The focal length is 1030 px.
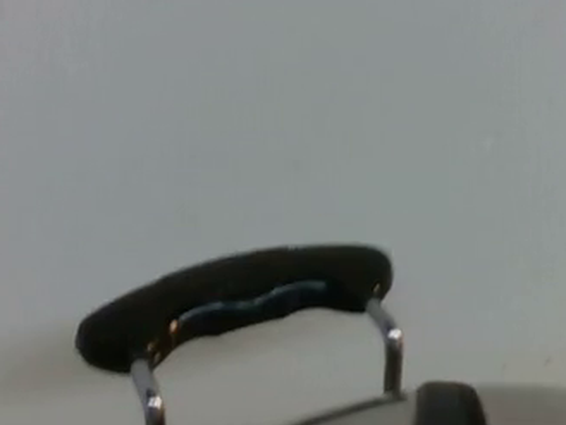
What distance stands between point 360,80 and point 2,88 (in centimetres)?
11.7

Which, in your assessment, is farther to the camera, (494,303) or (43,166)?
(494,303)

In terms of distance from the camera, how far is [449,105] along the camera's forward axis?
37.1 centimetres

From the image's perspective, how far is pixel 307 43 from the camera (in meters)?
0.35

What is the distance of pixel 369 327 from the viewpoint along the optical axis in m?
0.41

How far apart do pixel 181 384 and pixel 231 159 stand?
0.324 ft

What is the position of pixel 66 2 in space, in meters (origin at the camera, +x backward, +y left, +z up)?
(-0.321, 0.066, 0.064)

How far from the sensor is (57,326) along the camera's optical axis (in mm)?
380

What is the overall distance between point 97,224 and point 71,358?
0.06 metres

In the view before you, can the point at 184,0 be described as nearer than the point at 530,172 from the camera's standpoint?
Yes

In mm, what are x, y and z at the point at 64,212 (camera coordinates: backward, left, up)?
(-357, 73, 0)

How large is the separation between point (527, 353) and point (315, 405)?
0.312 feet

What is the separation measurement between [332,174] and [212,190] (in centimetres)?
4.4

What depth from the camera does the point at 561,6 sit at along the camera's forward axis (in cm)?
36.1

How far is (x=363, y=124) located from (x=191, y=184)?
0.06 meters

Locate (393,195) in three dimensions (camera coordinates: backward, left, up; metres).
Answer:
(-0.385, -0.041, 0.006)

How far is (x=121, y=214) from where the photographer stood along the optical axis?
0.36 m

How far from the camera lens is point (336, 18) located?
0.34 metres

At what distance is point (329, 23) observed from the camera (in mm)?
345

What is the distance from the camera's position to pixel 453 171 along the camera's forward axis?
0.39m
